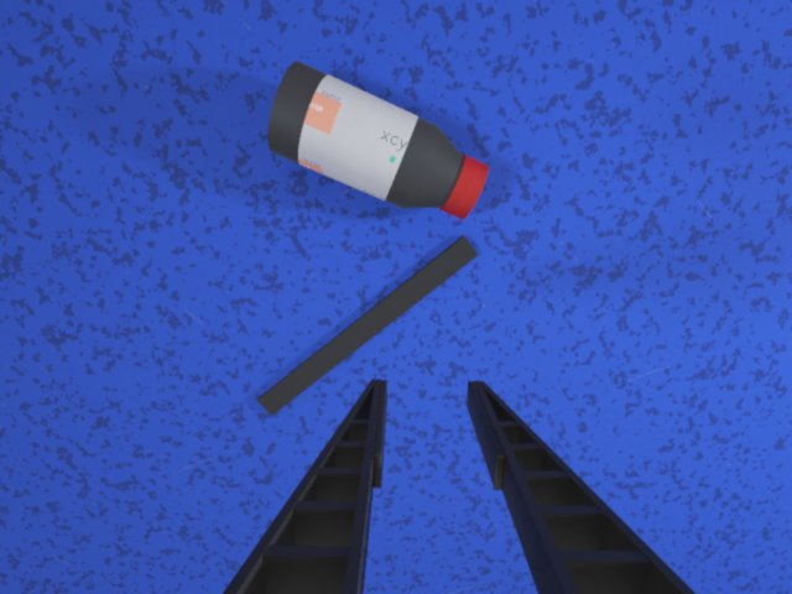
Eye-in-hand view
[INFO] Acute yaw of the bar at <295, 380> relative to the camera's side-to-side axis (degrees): 39
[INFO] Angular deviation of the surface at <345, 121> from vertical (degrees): 81
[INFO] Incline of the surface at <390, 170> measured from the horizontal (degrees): 21
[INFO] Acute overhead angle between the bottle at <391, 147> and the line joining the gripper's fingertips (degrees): 22
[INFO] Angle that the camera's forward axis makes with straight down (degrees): 15
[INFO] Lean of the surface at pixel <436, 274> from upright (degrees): 90
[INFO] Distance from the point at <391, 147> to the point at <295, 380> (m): 0.154
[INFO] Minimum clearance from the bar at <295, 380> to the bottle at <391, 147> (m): 0.017
